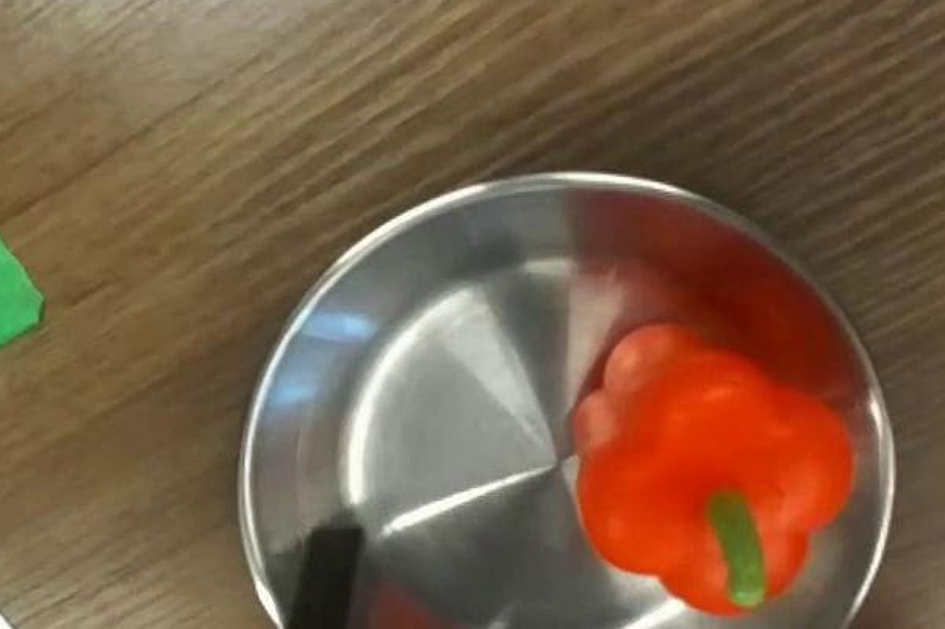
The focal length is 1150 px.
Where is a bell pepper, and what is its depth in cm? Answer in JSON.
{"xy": [706, 459], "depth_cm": 20.8}
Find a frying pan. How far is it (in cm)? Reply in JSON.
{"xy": [452, 465], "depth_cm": 27.1}
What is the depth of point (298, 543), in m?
0.268
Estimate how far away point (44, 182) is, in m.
0.253
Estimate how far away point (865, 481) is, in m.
0.239
